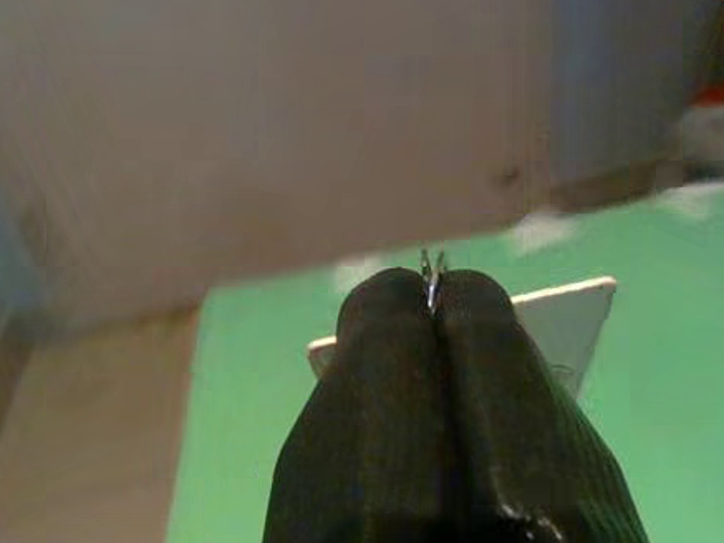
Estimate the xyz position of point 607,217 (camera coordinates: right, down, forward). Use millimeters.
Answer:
(180, -40, 491)

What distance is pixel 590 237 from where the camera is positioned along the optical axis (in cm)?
47.3

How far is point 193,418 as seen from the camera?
395 millimetres

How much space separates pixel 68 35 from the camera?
0.92 meters

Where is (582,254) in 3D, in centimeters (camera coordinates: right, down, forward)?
(15.1, -1.2, 46.1)

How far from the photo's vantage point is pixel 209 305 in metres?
0.48

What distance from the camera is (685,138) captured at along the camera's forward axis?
1.01 meters

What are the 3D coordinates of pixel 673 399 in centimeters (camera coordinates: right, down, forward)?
(16.0, 6.6, 34.7)

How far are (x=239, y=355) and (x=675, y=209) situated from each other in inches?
12.83

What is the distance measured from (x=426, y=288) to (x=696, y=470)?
274mm

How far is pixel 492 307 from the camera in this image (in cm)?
8.5

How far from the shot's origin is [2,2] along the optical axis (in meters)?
0.89

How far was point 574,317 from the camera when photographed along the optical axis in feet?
0.38

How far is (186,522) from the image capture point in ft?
1.10

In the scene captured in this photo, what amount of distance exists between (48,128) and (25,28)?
5.63 inches
